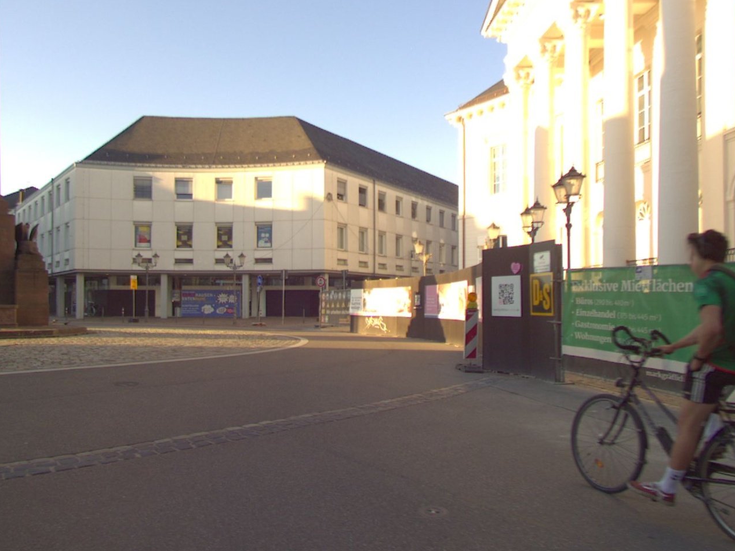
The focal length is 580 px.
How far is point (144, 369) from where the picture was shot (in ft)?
34.7

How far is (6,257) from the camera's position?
17879 millimetres

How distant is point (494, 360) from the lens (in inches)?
482

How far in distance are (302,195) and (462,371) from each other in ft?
110

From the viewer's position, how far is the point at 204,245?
44323 mm

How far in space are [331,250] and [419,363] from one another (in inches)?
1234

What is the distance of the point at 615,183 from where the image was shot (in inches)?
755

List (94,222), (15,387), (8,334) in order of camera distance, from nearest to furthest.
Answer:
(15,387)
(8,334)
(94,222)

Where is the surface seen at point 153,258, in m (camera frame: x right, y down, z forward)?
(-13.66, -1.11, 35.95)

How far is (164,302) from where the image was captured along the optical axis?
4412 centimetres

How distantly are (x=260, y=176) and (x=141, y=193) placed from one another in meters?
9.41

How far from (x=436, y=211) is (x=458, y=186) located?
2373 cm

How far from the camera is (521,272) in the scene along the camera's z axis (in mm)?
11671

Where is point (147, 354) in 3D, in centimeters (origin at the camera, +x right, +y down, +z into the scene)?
(-525, 183, 1337)

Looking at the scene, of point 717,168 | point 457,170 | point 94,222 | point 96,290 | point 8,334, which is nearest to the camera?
point 8,334

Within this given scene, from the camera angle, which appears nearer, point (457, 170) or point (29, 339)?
point (29, 339)

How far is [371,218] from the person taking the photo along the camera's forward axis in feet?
163

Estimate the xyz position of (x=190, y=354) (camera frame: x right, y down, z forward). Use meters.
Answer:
(-4.25, 1.86, 13.54)

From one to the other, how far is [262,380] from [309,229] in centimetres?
3464

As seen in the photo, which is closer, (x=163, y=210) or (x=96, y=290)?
(x=163, y=210)

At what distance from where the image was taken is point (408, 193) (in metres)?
55.8

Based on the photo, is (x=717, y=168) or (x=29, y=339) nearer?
(x=29, y=339)

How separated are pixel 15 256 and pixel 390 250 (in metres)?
36.4
